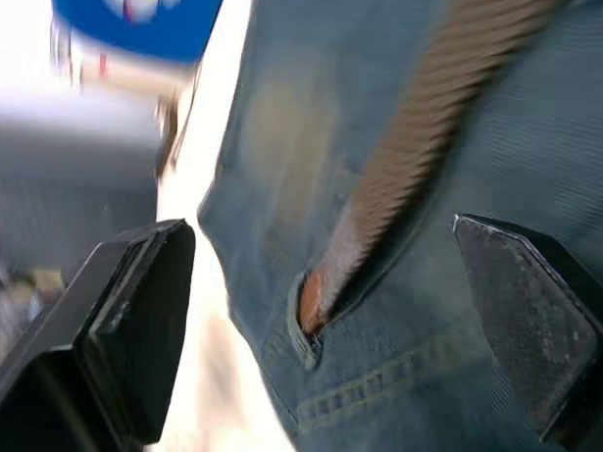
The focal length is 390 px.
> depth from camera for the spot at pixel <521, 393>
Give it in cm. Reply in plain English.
It's about 7.4 cm away.
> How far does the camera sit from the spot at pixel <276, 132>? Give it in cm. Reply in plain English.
Approximately 28.5 cm.
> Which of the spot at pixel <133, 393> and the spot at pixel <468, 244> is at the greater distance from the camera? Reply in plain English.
The spot at pixel <468, 244> is further.
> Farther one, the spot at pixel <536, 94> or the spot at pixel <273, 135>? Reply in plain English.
The spot at pixel <273, 135> is the farther one.
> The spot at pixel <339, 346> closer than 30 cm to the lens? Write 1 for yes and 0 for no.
1
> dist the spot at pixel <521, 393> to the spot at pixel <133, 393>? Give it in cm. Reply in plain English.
7.1 cm
